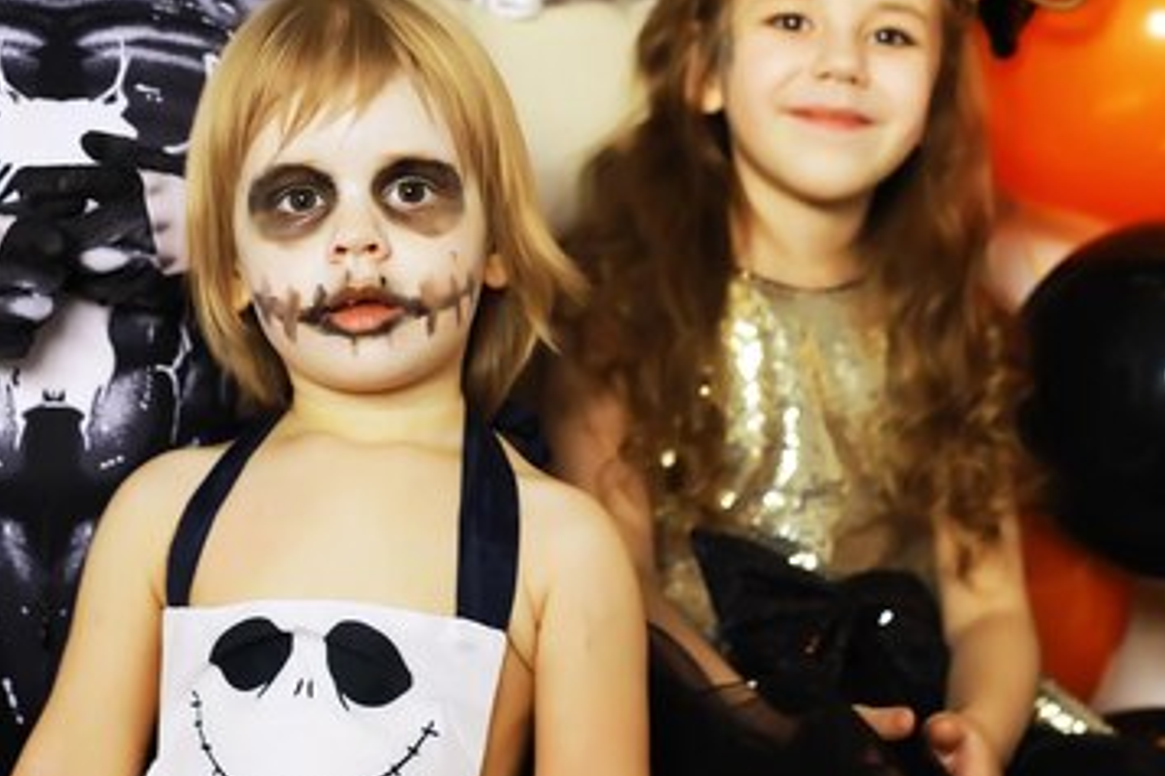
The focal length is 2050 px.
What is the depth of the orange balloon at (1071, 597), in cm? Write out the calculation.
Endpoints: (1043, 514), (1080, 701)
Physical size ≈ 18.3 cm
Size in the image = √((1080 - 1043)² + (701 - 514)²) = 191 px
Depth = focal length × physical size / size in the image = 2050 × 18.3 / 191 = 196.4 cm
